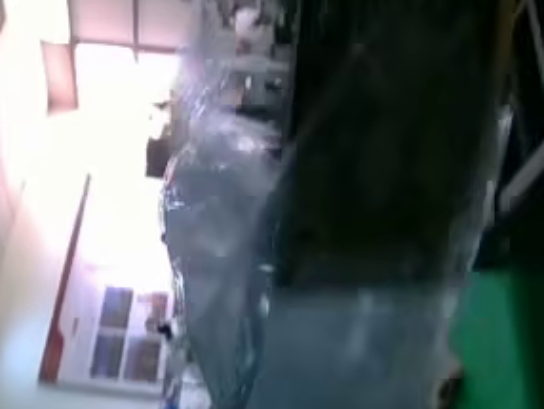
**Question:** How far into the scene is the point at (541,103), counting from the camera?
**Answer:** approx. 48.7 cm

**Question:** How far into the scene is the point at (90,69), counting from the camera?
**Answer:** approx. 879.3 cm

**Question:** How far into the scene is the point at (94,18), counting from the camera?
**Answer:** approx. 819.8 cm

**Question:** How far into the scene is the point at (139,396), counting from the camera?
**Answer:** approx. 772.8 cm

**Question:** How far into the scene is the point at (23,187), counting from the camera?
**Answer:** approx. 862.8 cm

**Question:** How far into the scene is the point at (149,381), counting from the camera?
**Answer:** approx. 774.6 cm

